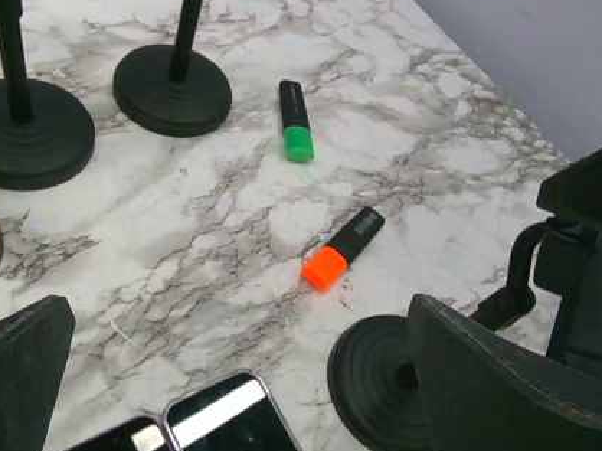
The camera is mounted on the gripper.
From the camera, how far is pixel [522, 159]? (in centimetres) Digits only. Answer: 66.9
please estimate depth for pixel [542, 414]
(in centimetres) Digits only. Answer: 8.1
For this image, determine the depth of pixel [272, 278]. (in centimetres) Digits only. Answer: 45.6
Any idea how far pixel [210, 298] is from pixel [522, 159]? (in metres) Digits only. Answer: 0.426
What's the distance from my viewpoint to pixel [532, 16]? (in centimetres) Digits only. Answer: 71.8
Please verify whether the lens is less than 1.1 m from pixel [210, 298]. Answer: Yes
